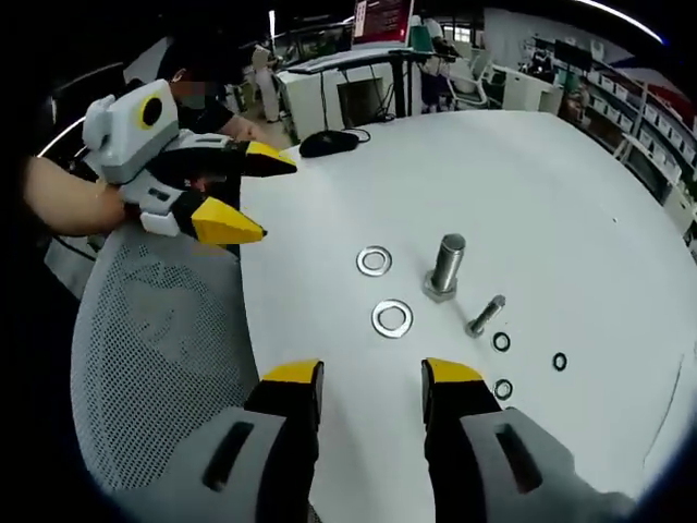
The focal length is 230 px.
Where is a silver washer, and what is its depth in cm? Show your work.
Pixel: (390, 304)
Edge pixels: (371, 319), (412, 319)
Apparent size = 412 - 371 = 41 px
Real size ≈ 3.6 cm
Depth = focal length × real size / apparent size = 230 × 3.6 / 41 = 20.2 cm
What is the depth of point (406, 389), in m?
0.159
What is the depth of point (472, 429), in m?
0.050
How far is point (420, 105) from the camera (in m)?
1.813
